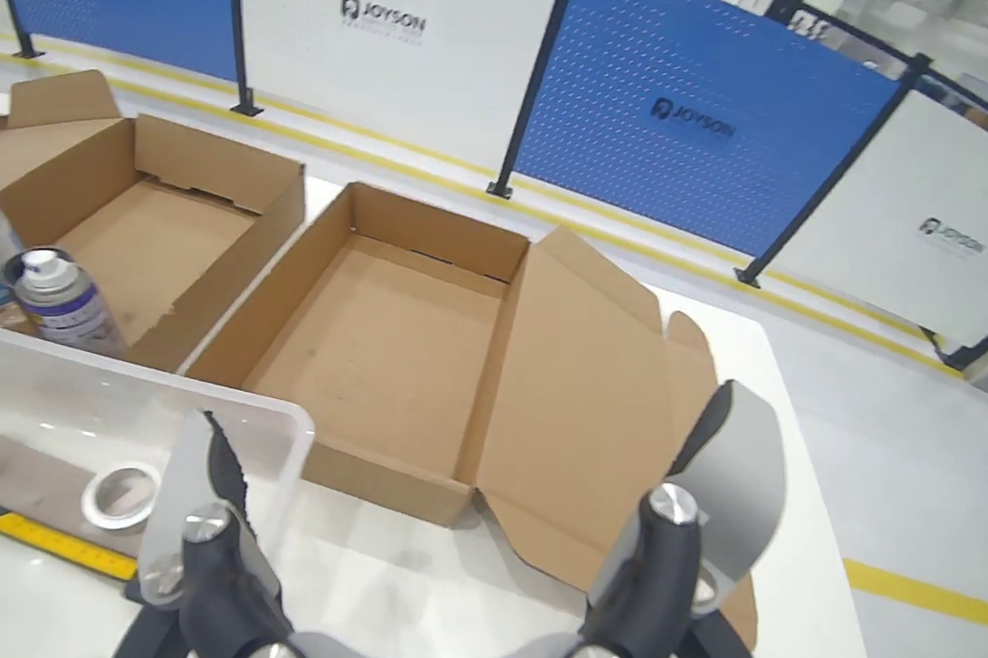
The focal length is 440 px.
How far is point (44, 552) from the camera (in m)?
0.265
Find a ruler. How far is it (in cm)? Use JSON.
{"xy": [64, 547], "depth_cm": 26.4}
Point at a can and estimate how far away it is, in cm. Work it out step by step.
Pixel: (60, 298)
Edges: (36, 327), (96, 287)
Size in the image = sqrt((96 - 36)**2 + (327 - 287)**2) = 72 px
True size ~ 4.9 cm
Distance from the camera = focal length * true size / size in the image = 440 * 4.9 / 72 = 29.9 cm
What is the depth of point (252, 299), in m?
0.354
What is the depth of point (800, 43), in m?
1.583
